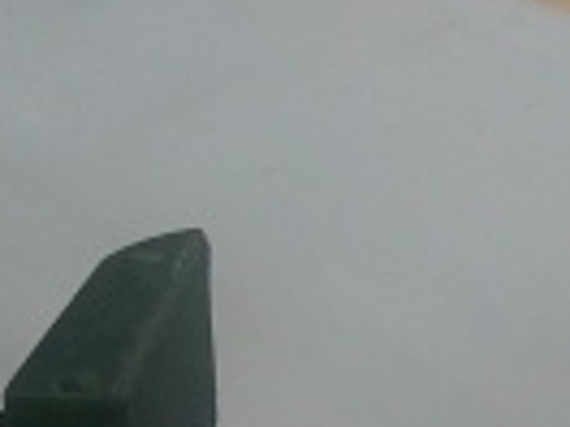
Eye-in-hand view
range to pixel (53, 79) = 40.5 centimeters
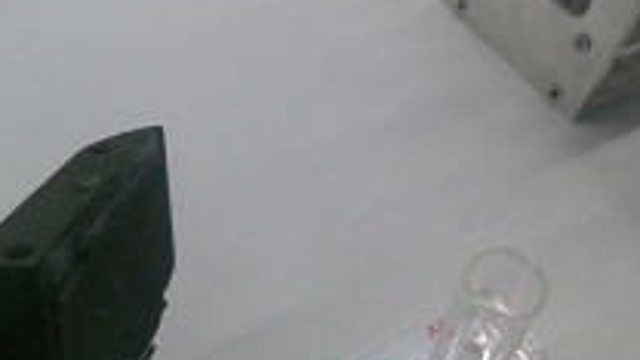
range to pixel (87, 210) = 7.4 centimeters
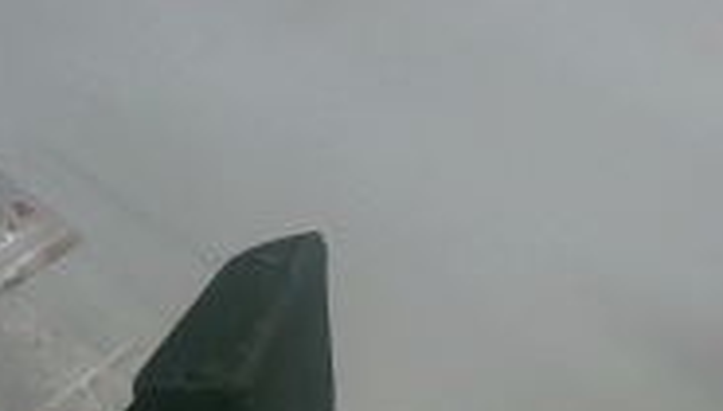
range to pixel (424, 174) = 29.5 centimeters
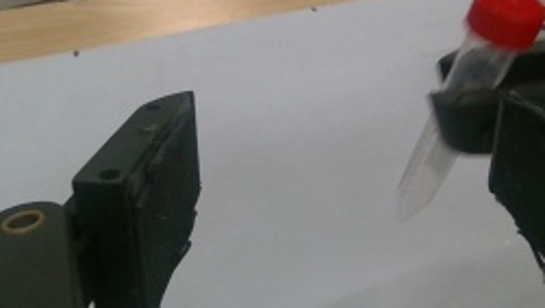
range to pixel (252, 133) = 31.2 centimeters
